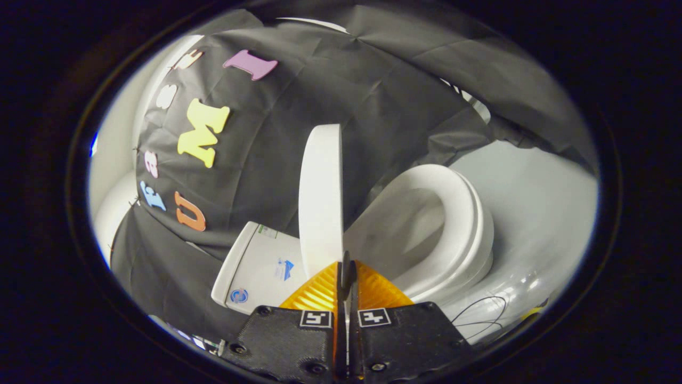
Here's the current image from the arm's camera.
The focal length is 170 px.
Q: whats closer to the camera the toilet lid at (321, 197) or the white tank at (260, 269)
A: toilet lid
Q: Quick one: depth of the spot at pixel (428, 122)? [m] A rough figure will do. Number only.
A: 0.74
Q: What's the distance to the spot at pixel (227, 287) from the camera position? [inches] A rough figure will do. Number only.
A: 12
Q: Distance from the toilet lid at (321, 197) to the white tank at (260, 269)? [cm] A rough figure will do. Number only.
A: 43
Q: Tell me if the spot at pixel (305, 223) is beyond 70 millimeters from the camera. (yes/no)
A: Yes.
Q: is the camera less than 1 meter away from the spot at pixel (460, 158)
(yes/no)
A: Yes.
